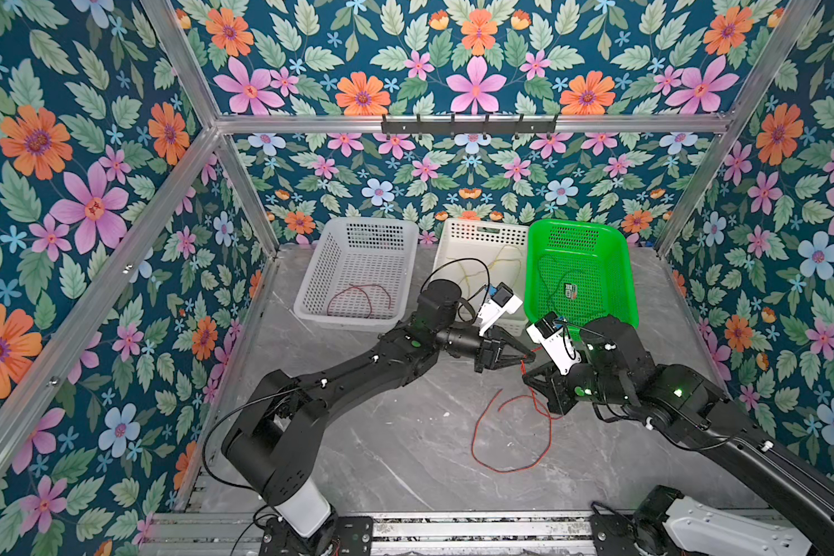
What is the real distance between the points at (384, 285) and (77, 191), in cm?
64.5
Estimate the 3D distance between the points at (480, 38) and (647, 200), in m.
0.638
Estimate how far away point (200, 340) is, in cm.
93.2
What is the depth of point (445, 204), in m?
1.145
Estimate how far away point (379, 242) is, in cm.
118.2
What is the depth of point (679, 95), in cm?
90.7
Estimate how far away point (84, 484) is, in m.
0.637
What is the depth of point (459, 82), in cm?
88.8
